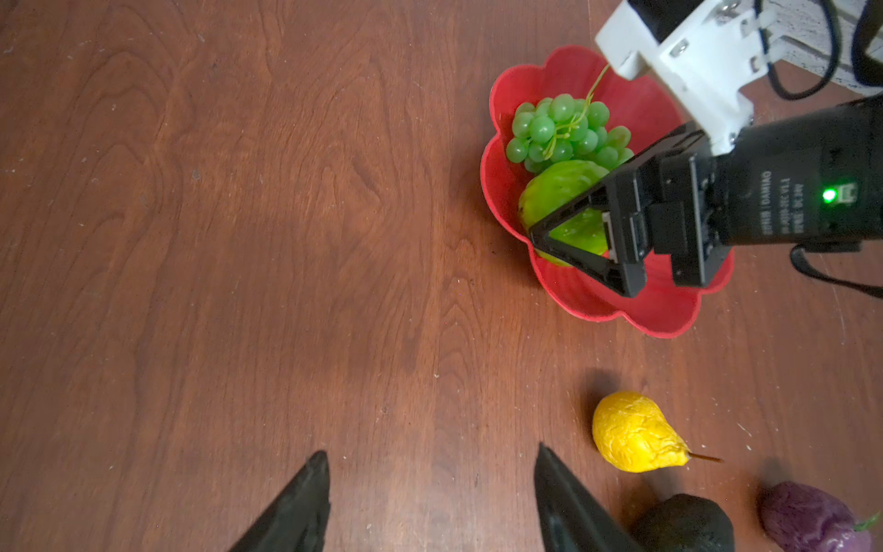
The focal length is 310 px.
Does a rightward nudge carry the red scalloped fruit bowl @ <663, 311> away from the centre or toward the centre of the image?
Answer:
Away from the centre.
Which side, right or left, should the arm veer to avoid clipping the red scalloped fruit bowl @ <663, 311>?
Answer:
Left.
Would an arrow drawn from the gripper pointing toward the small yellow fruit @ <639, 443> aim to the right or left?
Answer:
Right.
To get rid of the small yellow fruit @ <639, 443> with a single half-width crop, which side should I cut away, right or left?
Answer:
Right.
